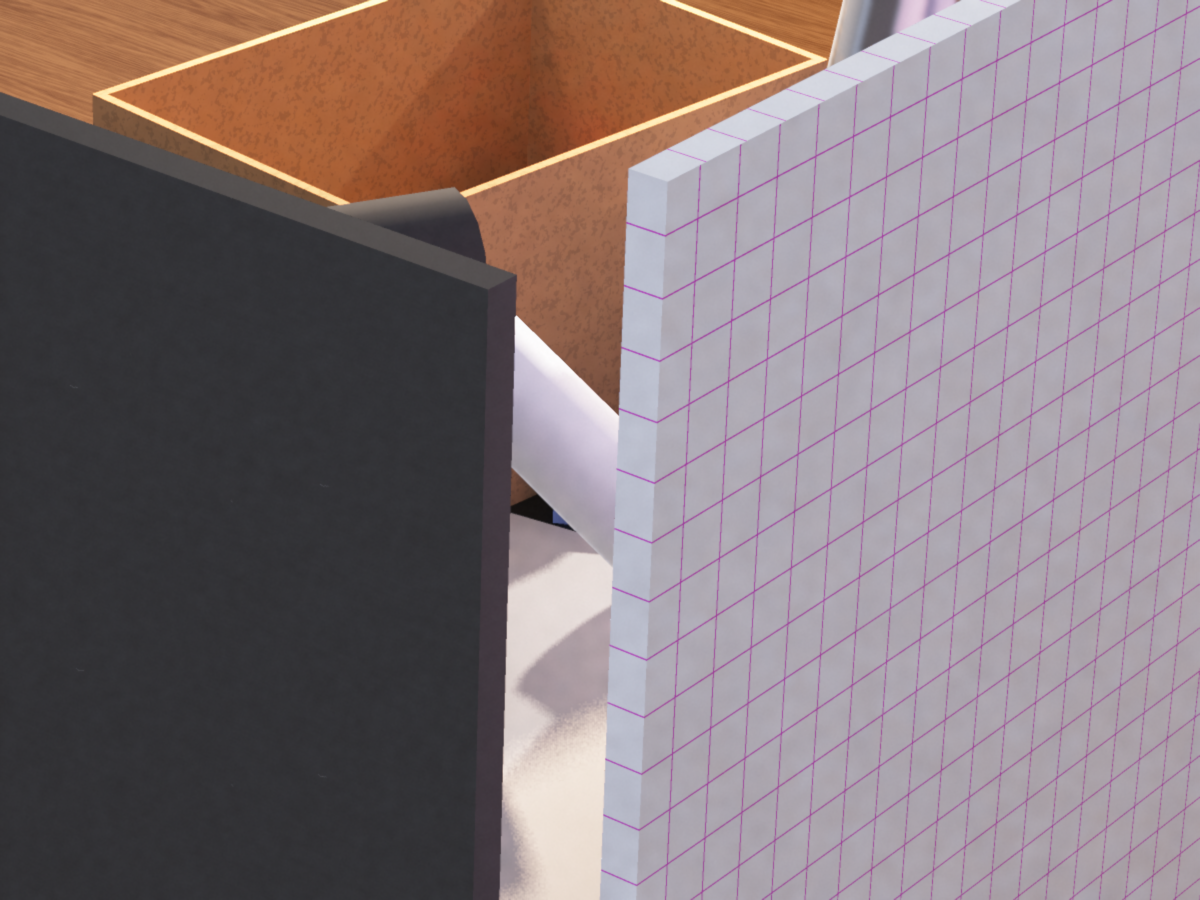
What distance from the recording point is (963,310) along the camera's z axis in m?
2.13

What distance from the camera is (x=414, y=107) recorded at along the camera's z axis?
3008 millimetres

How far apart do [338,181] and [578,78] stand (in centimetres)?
18.4

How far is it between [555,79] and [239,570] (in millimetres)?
986

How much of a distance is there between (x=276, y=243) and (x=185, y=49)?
3426mm

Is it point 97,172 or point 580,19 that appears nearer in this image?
point 97,172

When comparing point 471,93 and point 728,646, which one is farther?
point 471,93

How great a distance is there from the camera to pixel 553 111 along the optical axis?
10.089 ft

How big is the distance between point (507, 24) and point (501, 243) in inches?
14.24

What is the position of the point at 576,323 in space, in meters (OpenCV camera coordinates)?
(-0.014, -0.077, 2.799)

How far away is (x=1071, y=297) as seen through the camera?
87.24 inches

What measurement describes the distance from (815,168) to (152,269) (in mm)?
320

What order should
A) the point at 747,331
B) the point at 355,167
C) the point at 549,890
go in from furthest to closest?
the point at 355,167
the point at 549,890
the point at 747,331

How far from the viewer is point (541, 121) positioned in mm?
3087

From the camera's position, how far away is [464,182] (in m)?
3.07

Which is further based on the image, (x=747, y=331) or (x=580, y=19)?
(x=580, y=19)

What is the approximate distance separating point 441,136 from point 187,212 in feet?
3.19

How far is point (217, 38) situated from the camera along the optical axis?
5465mm

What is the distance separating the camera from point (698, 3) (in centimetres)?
561.7

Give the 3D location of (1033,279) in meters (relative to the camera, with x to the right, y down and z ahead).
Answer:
(0.205, -0.081, 2.179)

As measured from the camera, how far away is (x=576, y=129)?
306.5cm

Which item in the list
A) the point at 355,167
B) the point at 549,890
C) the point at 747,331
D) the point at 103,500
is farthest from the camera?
the point at 355,167

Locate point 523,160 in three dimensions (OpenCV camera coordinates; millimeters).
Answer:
(-52, -195, 3106)
